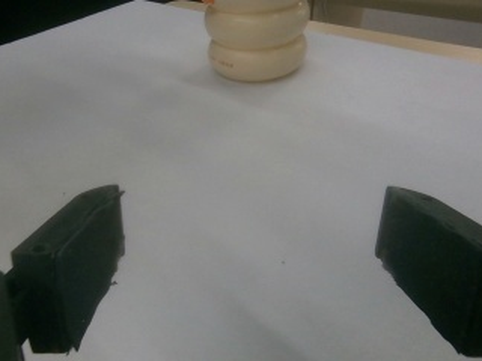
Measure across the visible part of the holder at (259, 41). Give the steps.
Actual size ~ 9.1 cm
Edge pixels: (211, 40), (305, 40)
Apparent size = 305 - 211 = 94 px
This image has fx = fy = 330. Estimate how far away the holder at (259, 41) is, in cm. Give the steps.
Distance = focal length * actual size / apparent size = 330 * 9.1 / 94 = 31.9 cm
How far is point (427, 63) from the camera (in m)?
0.330
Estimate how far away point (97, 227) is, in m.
0.078
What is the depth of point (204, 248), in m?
0.188
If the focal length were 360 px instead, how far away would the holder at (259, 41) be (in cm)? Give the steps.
Distance = focal length * actual size / apparent size = 360 * 9.1 / 94 = 34.9 cm
